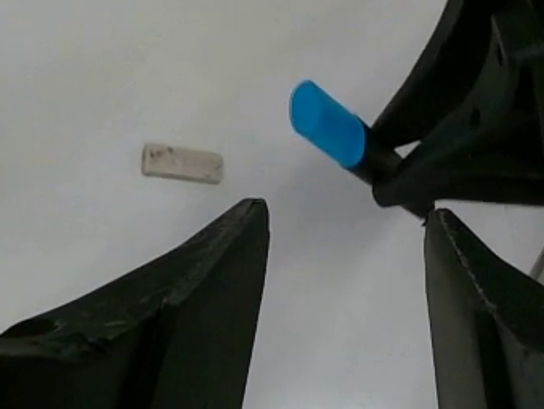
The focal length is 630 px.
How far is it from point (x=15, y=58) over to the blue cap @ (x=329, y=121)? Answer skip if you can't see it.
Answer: ~26.3 cm
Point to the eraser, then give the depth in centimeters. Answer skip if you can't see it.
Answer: (x=182, y=166), 43.8 cm
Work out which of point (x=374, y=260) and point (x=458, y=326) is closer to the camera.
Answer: Point (x=458, y=326)
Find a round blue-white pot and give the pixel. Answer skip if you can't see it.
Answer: skip
